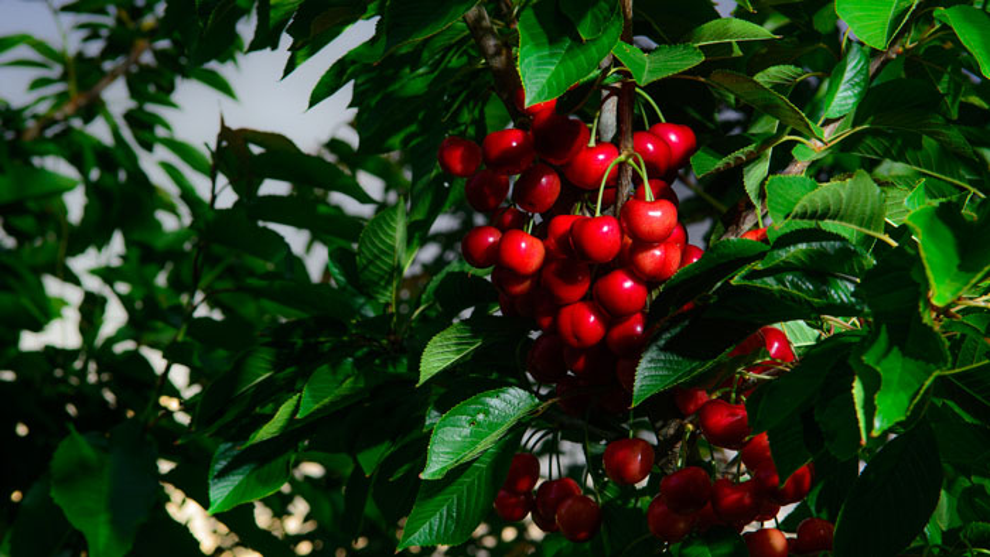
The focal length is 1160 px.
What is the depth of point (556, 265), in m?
0.484
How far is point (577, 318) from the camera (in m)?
0.476
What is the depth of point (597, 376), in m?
0.501
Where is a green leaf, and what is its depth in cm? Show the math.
Pixel: (457, 499)
Edges: (399, 549), (518, 441)
Size in the image = sqrt((518 - 399)^2 + (549 - 441)^2) = 161 px
Real size ≈ 6.8 cm
Depth = focal length * real size / size in the image = 1160 * 6.8 / 161 = 49.0 cm
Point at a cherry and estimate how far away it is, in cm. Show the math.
Pixel: (649, 219)
Edges: (620, 217), (676, 219)
Size in the image = sqrt((676 - 620)^2 + (219 - 217)^2) = 56 px
Real size ≈ 2.2 cm
Depth = focal length * real size / size in the image = 1160 * 2.2 / 56 = 45.6 cm
